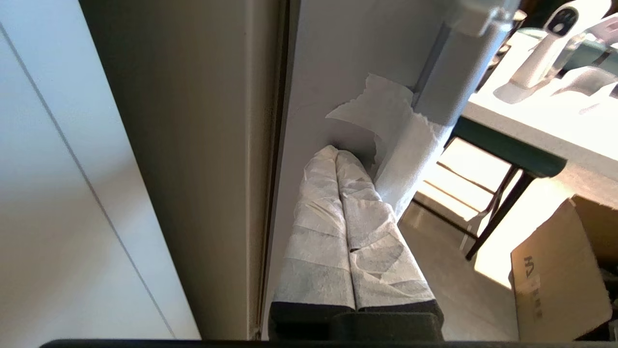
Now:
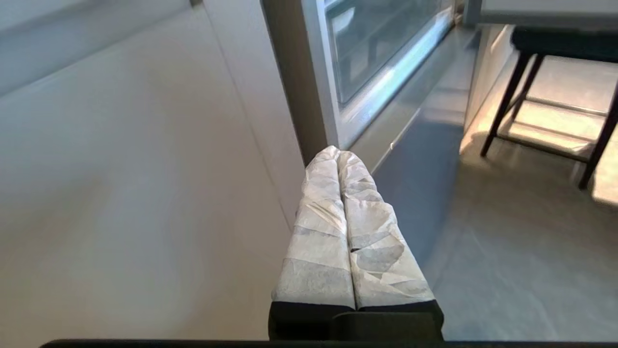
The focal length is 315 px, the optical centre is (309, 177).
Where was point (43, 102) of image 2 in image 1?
out of view
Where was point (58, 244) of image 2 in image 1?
out of view
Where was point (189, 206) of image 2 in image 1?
out of view
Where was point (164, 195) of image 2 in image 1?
out of view
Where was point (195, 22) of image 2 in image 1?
out of view
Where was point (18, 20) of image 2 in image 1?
out of view
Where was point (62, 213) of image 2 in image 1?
out of view
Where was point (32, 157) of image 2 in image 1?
out of view
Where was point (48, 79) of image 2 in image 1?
out of view
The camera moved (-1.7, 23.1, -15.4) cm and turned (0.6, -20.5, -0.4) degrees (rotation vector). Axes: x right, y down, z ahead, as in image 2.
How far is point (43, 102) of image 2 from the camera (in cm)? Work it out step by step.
In image 1: out of view, so can't triangulate
Depth by eye ≈ 18.5 cm
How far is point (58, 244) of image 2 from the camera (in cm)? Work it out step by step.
In image 1: out of view, so can't triangulate
Depth by eye ≈ 22.1 cm
